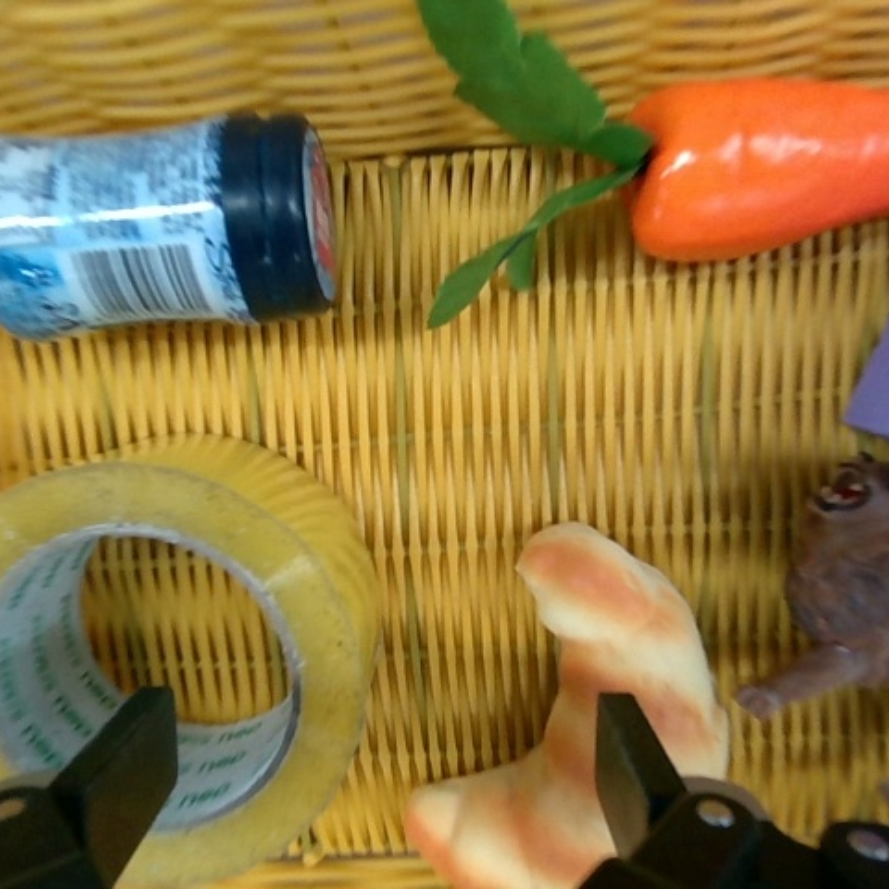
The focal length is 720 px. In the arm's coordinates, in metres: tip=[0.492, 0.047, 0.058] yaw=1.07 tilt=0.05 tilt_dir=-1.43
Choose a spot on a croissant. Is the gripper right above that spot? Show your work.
Croissant: at (630, 639)
Where the gripper would land: (409, 619)
Error right in the image ≈ 0.060 m
Error up in the image ≈ 0.005 m (measured parallel to the ground, though from here the point appears below the landing spot)
Image right, in the arm's axes = (cos(yaw), sin(yaw)) = (cos(1.07), sin(1.07)) = (0.480, 0.877)
Image up, in the arm's axes = (-sin(yaw), cos(yaw)) = (-0.877, 0.480)
Move = error right × image right + error up × image up = 0.060 × (0.480, 0.877) + 0.005 × (-0.877, 0.480) = (0.024, 0.055) m
New position = tip + move = (0.492, 0.047) + (0.024, 0.055) = (0.516, 0.102) m
Length of the move = √(0.024² + 0.055²) = 0.060 m
Lined up (within 0.02 m)? 0.060 ≥ 0.02, so no
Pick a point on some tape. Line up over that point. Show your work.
Tape: at (315, 613)
Where the gripper would land: (409, 619)
Error right in the image ≈ -0.017 m
Error up in the image ≈ 0.021 m
Image right, in the arm's axes = (cos(yaw), sin(yaw)) = (cos(1.07), sin(1.07)) = (0.480, 0.877)
Image up, in the arm's axes = (-sin(yaw), cos(yaw)) = (-0.877, 0.480)
Move = error right × image right + error up × image up = -0.017 × (0.480, 0.877) + 0.021 × (-0.877, 0.480) = (-0.027, -0.005) m
New position = tip + move = (0.492, 0.047) + (-0.027, -0.005) = (0.465, 0.042) m
Length of the move = √((-0.027)² + (-0.005)²) = 0.027 m
Lined up already (within 0.02 m)? 0.027 ≥ 0.02, so no
